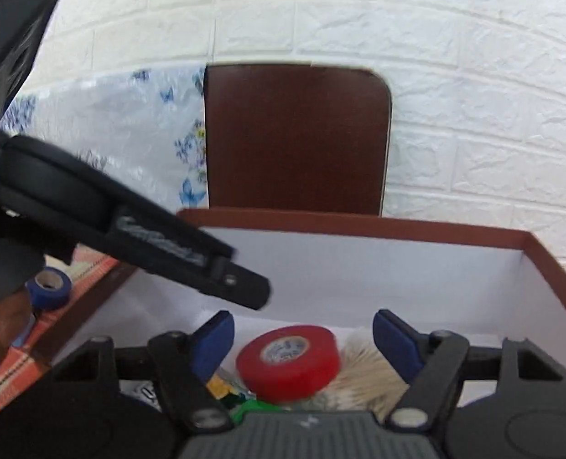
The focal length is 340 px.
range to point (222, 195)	38.4 centimeters.
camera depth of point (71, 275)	33.5 centimeters.
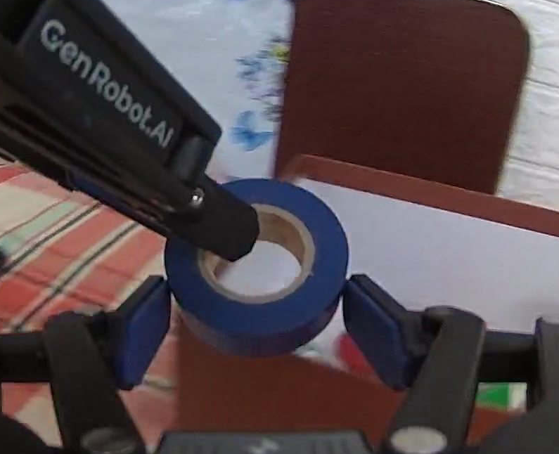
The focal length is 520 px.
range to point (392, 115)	40.9 centimeters.
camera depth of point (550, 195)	41.9 centimeters.
